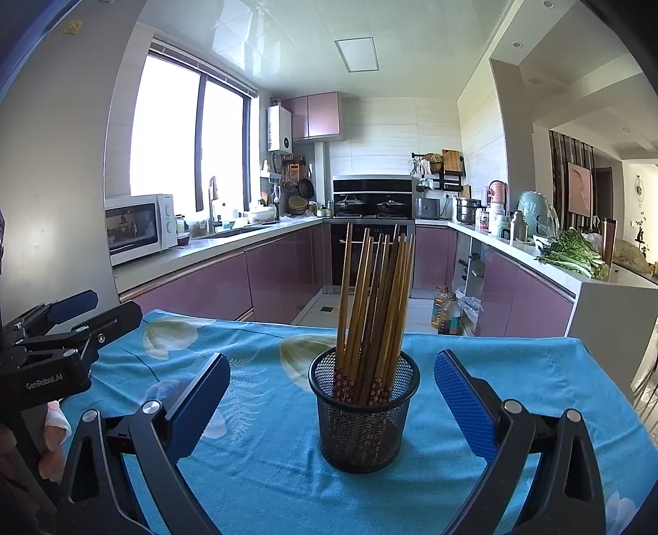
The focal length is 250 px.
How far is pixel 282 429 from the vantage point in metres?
0.24

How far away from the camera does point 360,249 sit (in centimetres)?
241.4

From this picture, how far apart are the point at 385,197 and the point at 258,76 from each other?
5.948ft

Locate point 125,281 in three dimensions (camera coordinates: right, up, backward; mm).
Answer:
(-584, 11, -549)

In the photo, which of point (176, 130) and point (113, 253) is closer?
point (113, 253)

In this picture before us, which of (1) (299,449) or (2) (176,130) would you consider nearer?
(1) (299,449)

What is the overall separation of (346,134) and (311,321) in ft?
7.01

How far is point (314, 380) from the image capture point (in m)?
0.18

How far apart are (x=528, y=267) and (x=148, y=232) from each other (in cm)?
144.2

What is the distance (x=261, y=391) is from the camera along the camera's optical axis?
295 millimetres

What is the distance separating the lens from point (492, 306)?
110.5 centimetres

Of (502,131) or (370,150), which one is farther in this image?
(370,150)

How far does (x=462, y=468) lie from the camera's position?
0.543 ft

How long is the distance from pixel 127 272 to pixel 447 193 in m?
2.85

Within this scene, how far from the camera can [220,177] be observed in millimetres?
1879

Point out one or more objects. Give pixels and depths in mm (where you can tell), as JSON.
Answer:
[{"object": "microwave", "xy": [140, 226], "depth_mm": 747}, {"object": "black mesh cup", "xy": [364, 416]}, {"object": "blue flowered tablecloth", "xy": [514, 371], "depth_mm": 279}]

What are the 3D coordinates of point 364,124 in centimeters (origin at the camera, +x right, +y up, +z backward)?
(39.6, 185.9, -248.5)

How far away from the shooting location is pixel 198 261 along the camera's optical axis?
87.0 cm
